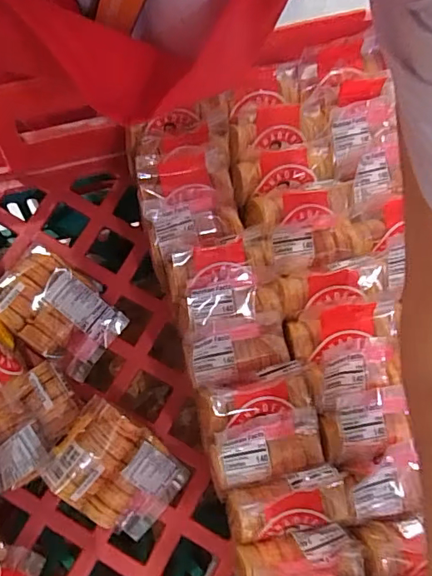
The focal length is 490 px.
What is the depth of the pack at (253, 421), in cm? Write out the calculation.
Opposite edges: (205, 446), (315, 410)
Real span ≈ 9.5 cm
Apparent span = √((315 - 205)² + (446 - 410)²) = 116 px
Depth = focal length × real span / apparent span = 490 × 9.5 / 116 = 40.1 cm
